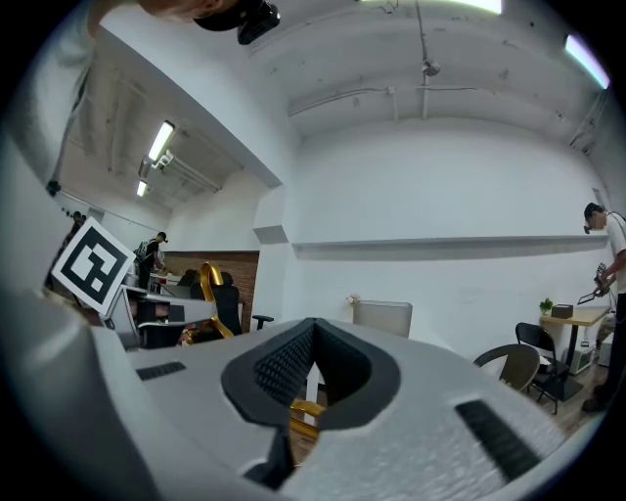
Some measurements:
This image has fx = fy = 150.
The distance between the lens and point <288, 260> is 145.5 centimeters.
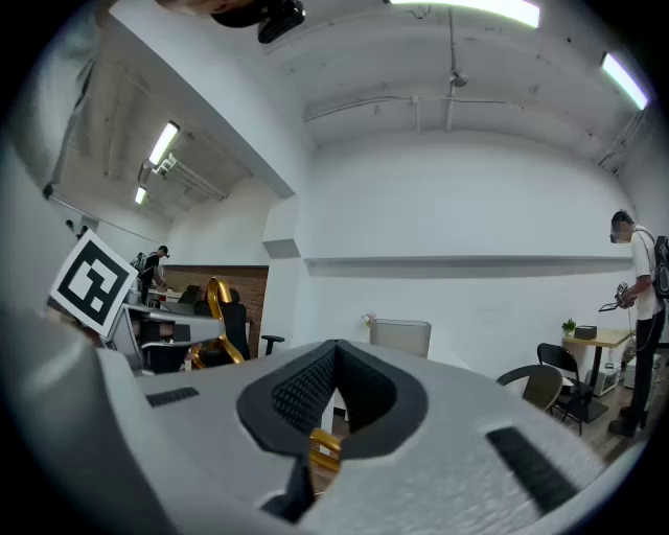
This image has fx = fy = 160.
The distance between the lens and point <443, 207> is 115.5 centimeters.
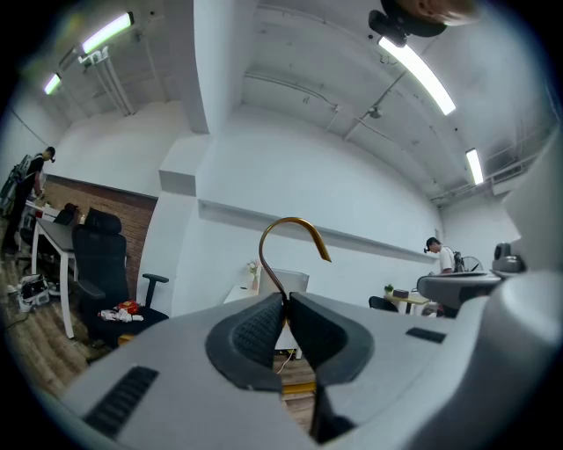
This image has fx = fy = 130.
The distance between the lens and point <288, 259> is 134.4 centimeters.
